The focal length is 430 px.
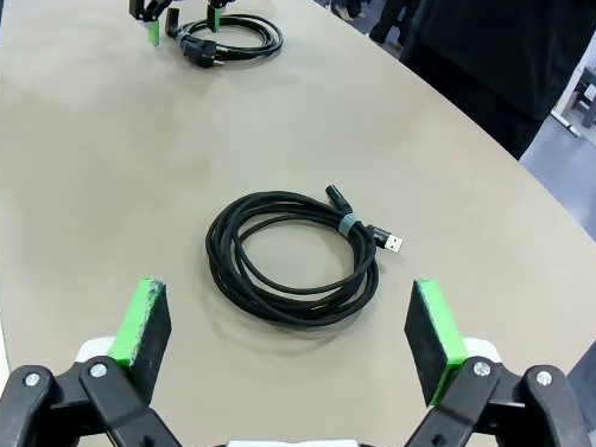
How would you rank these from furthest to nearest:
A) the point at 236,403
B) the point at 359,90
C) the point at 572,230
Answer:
the point at 359,90 > the point at 572,230 > the point at 236,403

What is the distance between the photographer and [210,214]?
1.199 ft

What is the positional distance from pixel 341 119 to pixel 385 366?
307mm

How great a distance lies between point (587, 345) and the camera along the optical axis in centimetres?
34.2

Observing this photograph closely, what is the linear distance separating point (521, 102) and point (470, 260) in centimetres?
41.1

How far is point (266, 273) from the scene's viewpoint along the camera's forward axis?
33.5 cm

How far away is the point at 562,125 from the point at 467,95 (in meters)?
2.60

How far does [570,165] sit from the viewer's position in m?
2.31

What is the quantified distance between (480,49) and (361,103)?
298mm

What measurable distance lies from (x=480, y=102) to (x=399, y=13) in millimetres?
2533

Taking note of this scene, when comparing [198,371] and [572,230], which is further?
[572,230]

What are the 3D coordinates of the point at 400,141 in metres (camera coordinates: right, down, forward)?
(0.123, -0.097, 0.493)

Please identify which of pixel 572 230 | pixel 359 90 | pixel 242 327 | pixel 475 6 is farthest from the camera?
pixel 475 6

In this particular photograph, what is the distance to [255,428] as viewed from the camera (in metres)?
0.25

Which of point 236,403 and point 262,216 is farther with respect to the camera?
point 262,216

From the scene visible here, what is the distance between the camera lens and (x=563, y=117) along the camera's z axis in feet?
8.87

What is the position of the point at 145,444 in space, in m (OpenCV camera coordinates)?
(-0.029, 0.043, 0.071)

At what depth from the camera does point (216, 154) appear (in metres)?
0.42

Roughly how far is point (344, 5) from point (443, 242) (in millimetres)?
3281

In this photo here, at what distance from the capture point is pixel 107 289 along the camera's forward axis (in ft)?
0.97

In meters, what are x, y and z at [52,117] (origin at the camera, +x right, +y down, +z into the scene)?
(-0.276, -0.120, 0.417)

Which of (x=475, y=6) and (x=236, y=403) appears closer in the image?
(x=236, y=403)

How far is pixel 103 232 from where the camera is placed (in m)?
0.33
